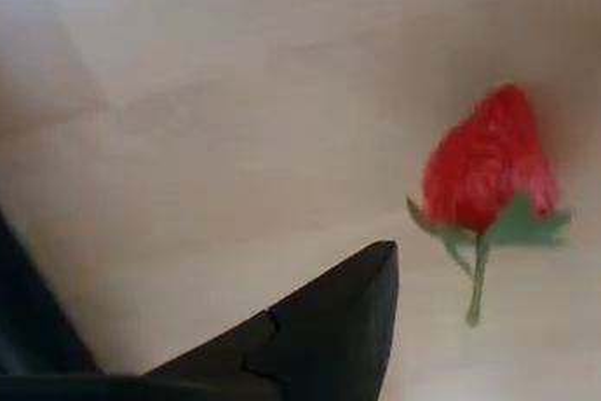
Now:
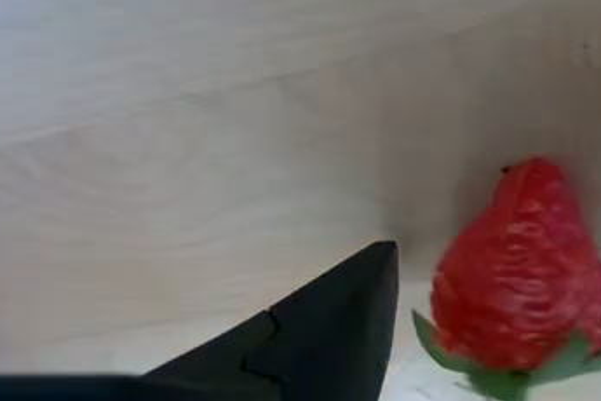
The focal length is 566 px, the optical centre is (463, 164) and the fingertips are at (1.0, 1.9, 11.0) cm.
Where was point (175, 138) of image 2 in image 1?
[279, 84]
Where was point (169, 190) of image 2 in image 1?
[274, 125]
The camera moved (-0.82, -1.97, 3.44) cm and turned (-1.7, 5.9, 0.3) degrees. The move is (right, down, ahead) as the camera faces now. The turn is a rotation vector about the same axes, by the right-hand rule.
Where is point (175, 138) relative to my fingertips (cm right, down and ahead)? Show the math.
Same point in image 1: (279, 84)
Lens distortion: small
Corrected for the turn = (279, 84) rotated by (1.7, -5.9, -0.3) degrees = (211, 64)
Shift in y = 64 − 138 = -74 px
Pixels from centre = 64 − 164 = -100 px
Depth = (focal length × move down − pixels from centre × move ahead) / shift = (566 × (-1.97) − (-100) × 3.44) / (-74) = (-1115.02 − (-344)) / (-74) = -771.02 / (-74) = 10.4 cm
Right of the camera = (x − centre x) × depth / focal length = (175 − 463) × 10.4 / 566 = -5.3 cm
Down from the camera = (y − centre y) × depth / focal length = (138 − 164) × 10.4 / 566 = -0.5 cm
Offset = (right, down, depth) − fingertips = (-5.3, -0.5, 10.4) − (1.0, 1.9, 11.0) = (-6.3, -2.4, -0.6) cm
Between the fingers? no
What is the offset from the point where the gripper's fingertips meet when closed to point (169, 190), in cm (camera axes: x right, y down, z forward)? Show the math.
Same point in image 1: (274, 125)
Lens distortion: small
Corrected for the turn = (274, 125) rotated by (1.7, -5.9, -0.3) degrees = (206, 107)
Shift in y = 107 − 190 = -83 px
Pixels from centre = 107 − 164 = -57 px
Depth = (focal length × move down − pixels from centre × move ahead) / shift = (566 × (-1.97) − (-57) × 3.44) / (-83) = (-1115.02 − (-196.08)) / (-83) = -918.94 / (-83) = 11.1 cm
Right of the camera = (x − centre x) × depth / focal length = (169 − 463) × 11.1 / 566 = -5.8 cm
Down from the camera = (y − centre y) × depth / focal length = (190 − 164) × 11.1 / 566 = 0.5 cm
Offset = (right, down, depth) − fingertips = (-5.8, 0.5, 11.1) − (1.0, 1.9, 11.0) = (-6.8, -1.4, 0.1) cm
Between the fingers? no
